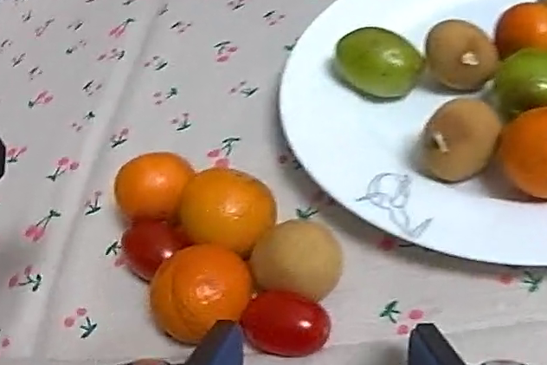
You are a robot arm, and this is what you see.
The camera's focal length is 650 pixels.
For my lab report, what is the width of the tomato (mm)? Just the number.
19
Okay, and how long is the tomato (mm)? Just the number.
27
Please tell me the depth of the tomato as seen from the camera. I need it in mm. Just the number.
185
